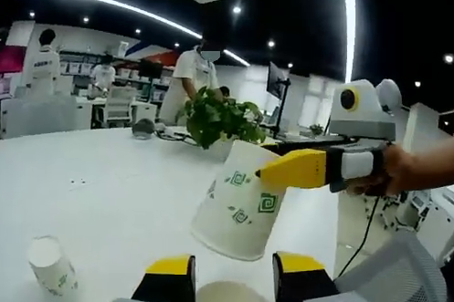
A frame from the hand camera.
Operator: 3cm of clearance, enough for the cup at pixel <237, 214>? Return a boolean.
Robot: false
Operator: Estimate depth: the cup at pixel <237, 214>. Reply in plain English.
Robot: About 12.8cm from the camera.
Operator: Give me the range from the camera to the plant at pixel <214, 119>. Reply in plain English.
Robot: Looks like 71.1cm.
